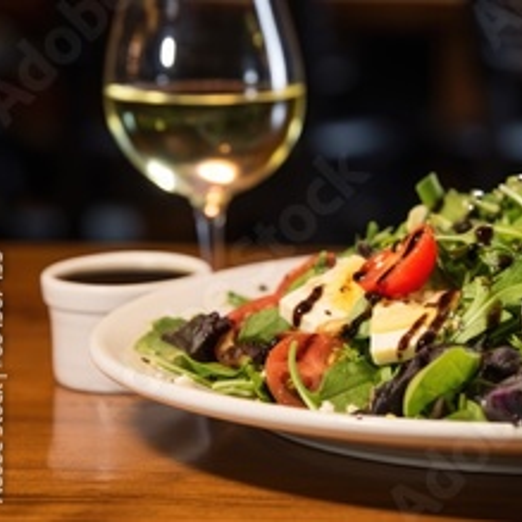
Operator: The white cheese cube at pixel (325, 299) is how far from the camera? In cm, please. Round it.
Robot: about 88 centimetres
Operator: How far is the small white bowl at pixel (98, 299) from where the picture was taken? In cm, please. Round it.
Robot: about 95 centimetres
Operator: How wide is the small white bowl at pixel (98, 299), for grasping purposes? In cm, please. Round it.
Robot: about 5 centimetres
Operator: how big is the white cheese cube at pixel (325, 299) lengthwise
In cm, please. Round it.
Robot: about 3 centimetres
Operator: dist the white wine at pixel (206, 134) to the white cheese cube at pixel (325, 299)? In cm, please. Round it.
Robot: about 17 centimetres
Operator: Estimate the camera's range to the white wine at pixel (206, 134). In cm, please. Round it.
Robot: about 103 centimetres
